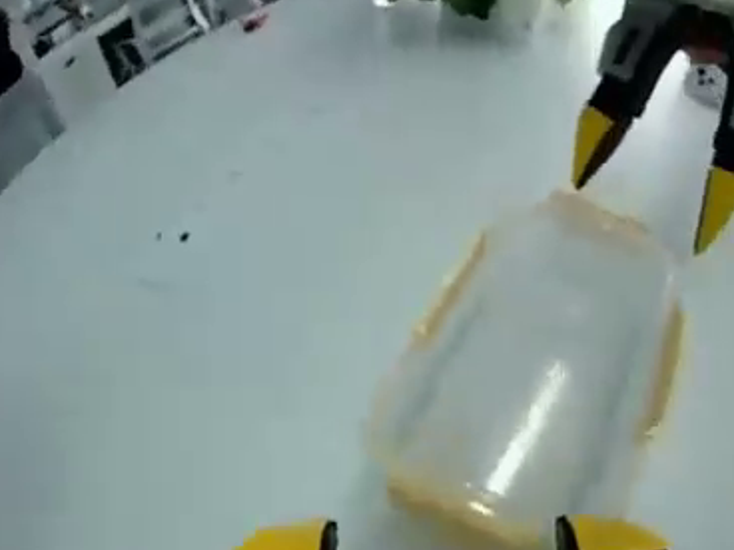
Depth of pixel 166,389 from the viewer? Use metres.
0.258 metres

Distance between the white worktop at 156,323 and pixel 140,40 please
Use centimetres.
275.1 centimetres

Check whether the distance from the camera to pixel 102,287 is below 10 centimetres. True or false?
false

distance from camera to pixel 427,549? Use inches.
7.0 inches

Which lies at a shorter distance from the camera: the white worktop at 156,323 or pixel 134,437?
pixel 134,437

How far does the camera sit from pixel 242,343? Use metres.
0.272 metres

